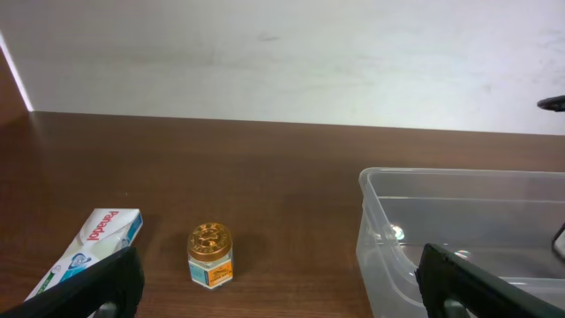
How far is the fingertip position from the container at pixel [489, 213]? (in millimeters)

310 millimeters

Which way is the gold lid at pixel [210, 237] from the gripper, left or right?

Left

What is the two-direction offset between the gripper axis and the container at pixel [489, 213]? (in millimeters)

Right by 223 millimeters and down by 116 millimeters

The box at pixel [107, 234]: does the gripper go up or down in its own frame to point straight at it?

Down

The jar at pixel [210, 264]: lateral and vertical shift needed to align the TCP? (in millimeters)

Left by 65 millimeters and down by 123 millimeters

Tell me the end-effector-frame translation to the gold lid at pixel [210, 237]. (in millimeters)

Left by 67 millimeters, down by 107 millimeters and forward by 134 millimeters

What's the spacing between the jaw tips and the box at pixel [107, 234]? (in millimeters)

260 millimeters

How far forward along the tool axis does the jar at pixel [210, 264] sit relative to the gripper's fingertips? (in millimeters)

116 millimeters

